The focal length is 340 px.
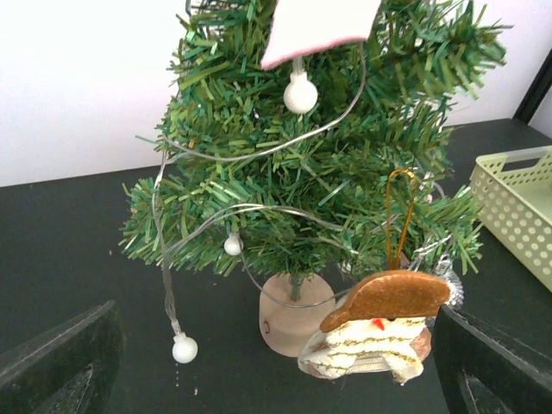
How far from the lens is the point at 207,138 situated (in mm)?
150

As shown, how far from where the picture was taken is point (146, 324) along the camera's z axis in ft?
1.26

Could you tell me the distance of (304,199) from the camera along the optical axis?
19.0 cm

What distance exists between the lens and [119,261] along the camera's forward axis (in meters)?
0.45

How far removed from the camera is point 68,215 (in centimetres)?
51.3

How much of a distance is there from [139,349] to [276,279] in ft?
0.54

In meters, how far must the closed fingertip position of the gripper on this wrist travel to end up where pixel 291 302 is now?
0.27

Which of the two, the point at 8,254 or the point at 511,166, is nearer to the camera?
the point at 8,254

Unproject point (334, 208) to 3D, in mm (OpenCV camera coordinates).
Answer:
(32, -1, 191)

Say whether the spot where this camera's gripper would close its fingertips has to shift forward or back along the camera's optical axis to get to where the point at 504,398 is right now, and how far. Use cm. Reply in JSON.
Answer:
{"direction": "back", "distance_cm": 3.0}

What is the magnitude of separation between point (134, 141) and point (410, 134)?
1.807 feet

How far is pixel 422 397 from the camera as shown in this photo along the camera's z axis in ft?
1.11

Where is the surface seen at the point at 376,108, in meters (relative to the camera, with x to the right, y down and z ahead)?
(0.048, -0.050, 0.165)

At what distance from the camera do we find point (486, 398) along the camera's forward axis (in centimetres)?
7.8

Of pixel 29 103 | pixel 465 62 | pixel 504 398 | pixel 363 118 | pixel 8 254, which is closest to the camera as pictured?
pixel 504 398

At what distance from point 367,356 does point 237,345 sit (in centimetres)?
21.8

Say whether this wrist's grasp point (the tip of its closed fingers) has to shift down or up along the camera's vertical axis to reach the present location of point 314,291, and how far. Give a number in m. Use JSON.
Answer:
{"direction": "down", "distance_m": 0.057}

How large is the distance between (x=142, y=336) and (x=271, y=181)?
28.5 cm

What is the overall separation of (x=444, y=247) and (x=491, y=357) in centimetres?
16.7

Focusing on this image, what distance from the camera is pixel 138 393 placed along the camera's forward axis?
1.085 feet

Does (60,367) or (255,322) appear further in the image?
(255,322)

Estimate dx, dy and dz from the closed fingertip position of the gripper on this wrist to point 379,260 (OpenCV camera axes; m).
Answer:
(0.049, -0.008, 0.071)

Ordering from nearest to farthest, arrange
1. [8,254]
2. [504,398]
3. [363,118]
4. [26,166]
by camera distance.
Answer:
[504,398] < [363,118] < [8,254] < [26,166]

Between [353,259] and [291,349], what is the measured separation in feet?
0.75

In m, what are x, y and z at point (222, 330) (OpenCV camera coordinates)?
(-0.062, 0.137, 0.383)

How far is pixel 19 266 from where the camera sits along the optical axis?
440 mm

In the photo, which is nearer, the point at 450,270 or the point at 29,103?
the point at 450,270
